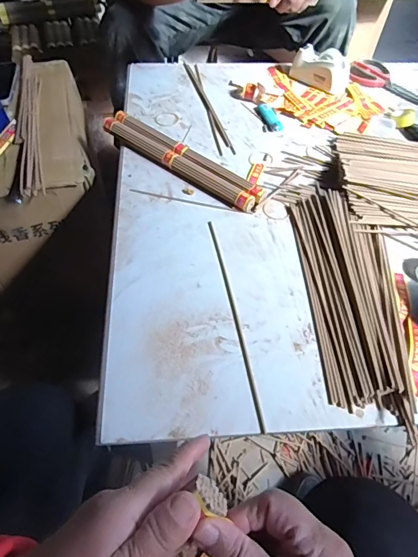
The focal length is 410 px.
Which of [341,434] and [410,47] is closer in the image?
[341,434]

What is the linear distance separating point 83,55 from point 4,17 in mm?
251

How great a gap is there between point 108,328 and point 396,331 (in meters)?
0.36

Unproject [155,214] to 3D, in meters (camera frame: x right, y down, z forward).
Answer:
(-0.082, -0.099, 0.634)

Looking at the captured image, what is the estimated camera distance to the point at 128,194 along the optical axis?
652 mm

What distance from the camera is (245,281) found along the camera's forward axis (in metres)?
0.56

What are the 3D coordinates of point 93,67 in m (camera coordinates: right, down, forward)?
(-0.368, -0.674, 1.312)

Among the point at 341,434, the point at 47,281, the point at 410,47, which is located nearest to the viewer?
the point at 341,434

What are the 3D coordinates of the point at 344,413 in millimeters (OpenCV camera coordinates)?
(152, 152, 459)

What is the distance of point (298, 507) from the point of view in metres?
0.23

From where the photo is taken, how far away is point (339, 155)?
0.70 metres

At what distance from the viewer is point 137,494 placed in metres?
0.23

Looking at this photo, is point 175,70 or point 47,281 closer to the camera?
point 175,70

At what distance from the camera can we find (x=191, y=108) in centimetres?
80.1

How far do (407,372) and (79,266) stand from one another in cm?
79.7

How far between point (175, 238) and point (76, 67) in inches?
38.68

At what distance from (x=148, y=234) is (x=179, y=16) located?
71.1 centimetres

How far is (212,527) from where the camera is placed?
222mm

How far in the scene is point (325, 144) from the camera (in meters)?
0.74

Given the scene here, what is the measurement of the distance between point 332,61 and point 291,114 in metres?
0.14

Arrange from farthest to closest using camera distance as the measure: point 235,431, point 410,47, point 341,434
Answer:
point 410,47, point 341,434, point 235,431

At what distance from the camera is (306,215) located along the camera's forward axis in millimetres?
634

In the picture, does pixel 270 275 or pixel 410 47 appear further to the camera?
pixel 410 47
